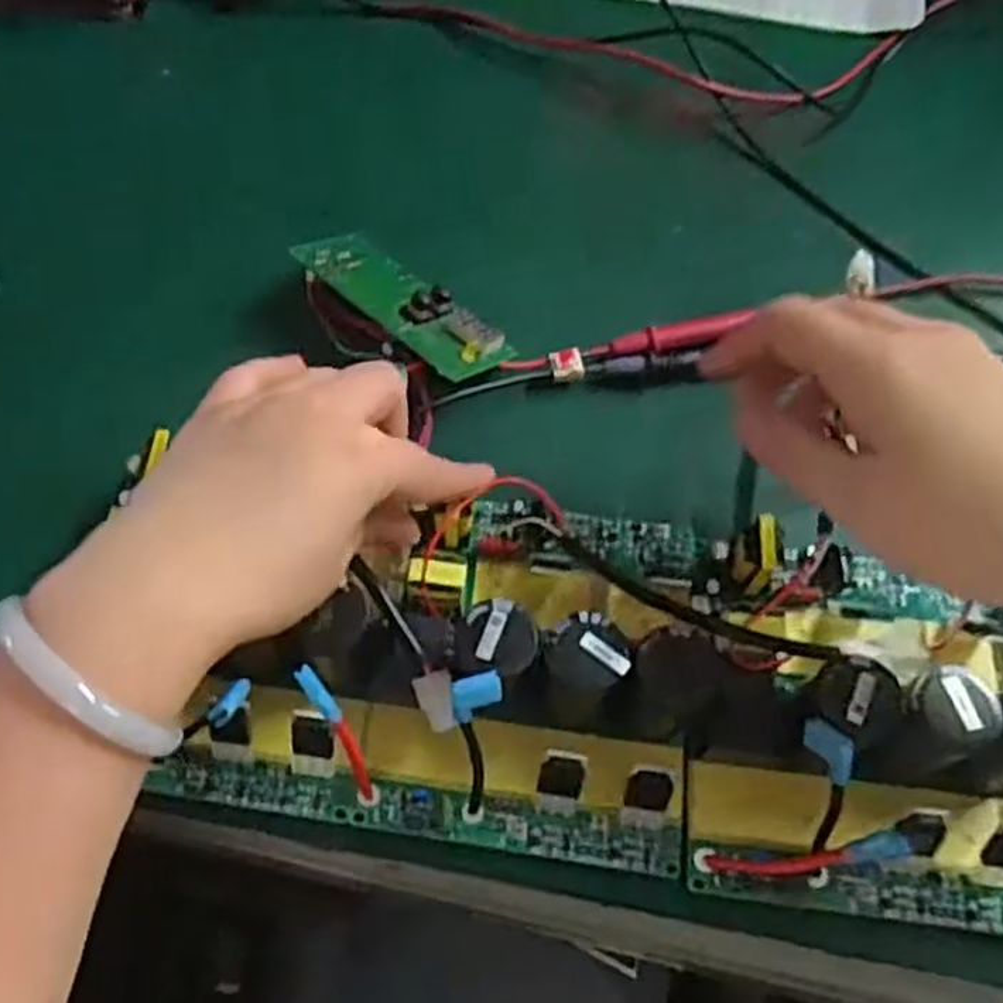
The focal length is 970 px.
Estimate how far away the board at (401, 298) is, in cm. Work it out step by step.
Opposite edges: (318, 240), (493, 370)
True size ~ 10.0 cm
Apparent size = sqrt((493 - 318)**2 + (370 - 240)**2) = 218 px
Depth = focal length * true size / apparent size = 970 * 10.0 / 218 = 44.5 cm
